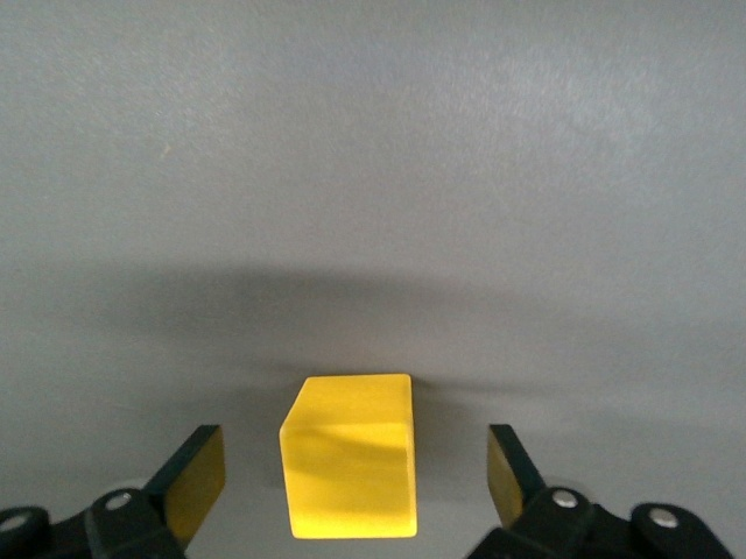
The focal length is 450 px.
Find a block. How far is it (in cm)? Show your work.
Location: (350, 489)
Edges: (282, 459), (416, 455)
Size in the image = √((416 - 282)² + (459 - 455)²) = 134 px
Actual size ≈ 4.9 cm
Depth = focal length × actual size / size in the image = 450 × 4.9 / 134 = 16.5 cm
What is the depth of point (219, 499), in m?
0.23
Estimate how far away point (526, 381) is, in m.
0.21
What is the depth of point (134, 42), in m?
0.19
